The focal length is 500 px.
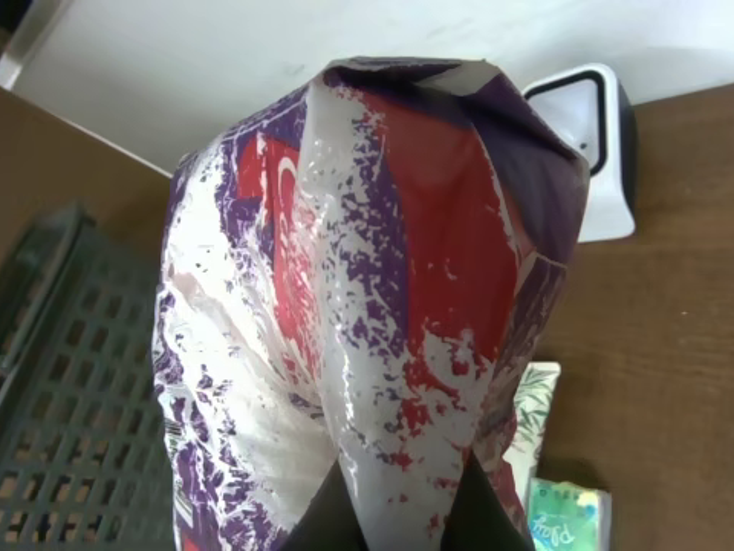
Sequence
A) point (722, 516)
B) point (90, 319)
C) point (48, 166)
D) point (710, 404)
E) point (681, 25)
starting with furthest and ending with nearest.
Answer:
point (48, 166)
point (90, 319)
point (681, 25)
point (710, 404)
point (722, 516)

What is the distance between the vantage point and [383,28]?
467 mm

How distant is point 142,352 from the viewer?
551mm

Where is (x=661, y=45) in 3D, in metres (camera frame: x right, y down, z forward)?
(0.240, -0.187, 0.385)

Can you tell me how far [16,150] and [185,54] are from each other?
41.9cm

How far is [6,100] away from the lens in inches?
32.31

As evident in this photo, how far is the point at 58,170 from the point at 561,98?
0.837 metres

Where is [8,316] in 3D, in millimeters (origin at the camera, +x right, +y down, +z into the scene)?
(-448, 51, 646)

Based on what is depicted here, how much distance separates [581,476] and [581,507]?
39 millimetres

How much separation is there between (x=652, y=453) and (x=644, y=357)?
0.068 meters

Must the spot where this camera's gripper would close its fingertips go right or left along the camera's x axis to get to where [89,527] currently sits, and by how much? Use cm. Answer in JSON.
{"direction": "left", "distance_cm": 28.5}

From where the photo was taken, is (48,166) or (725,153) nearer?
(725,153)

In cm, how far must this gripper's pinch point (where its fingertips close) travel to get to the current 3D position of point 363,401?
3.3

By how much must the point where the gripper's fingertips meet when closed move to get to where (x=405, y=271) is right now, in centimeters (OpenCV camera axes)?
(0.0, -3.5, -2.8)

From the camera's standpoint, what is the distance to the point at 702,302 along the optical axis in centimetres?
33.8

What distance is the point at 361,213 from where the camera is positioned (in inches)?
2.70

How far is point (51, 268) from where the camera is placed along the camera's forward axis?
483 mm

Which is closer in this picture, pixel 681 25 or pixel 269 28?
pixel 681 25

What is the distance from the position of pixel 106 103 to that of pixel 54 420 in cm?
52.2

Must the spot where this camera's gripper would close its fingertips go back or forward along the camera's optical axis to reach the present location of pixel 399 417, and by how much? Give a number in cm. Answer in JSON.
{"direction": "back", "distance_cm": 2.8}

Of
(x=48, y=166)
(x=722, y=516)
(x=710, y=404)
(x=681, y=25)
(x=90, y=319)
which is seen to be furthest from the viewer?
(x=48, y=166)

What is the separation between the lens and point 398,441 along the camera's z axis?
0.216 feet

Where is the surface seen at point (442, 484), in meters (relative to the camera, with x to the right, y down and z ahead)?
(0.010, 0.028, 0.067)

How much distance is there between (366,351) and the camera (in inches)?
2.66

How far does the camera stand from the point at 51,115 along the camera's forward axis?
866mm

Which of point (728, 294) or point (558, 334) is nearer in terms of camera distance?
point (728, 294)

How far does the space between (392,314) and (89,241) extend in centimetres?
52.0
